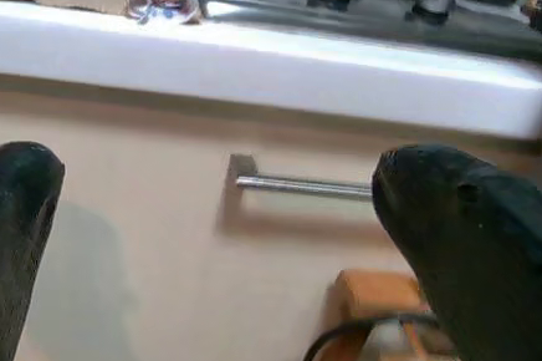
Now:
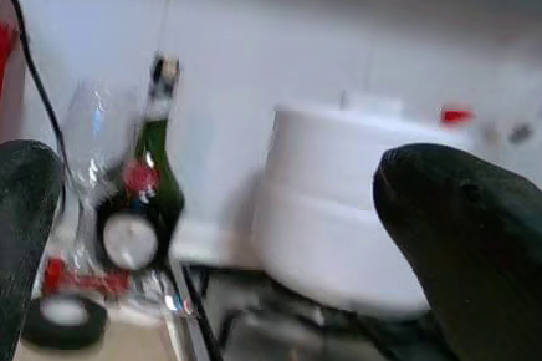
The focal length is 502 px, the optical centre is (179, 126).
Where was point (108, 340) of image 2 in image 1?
out of view
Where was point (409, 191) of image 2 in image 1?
on the gripper
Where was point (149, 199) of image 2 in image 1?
out of view
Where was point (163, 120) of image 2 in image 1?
out of view
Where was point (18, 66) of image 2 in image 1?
out of view
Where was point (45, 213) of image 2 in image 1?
on the gripper
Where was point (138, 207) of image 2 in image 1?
out of view
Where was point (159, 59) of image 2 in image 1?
out of view
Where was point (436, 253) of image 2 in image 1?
on the gripper
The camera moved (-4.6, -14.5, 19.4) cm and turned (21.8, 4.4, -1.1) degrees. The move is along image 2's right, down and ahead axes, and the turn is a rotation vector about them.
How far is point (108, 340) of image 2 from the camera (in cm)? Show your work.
In image 1: out of view, so can't triangulate
Depth by eye ≈ 38.4 cm
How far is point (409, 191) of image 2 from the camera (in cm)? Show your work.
In image 1: it moves with the camera, so can't triangulate
Depth by eye ≈ 8.9 cm
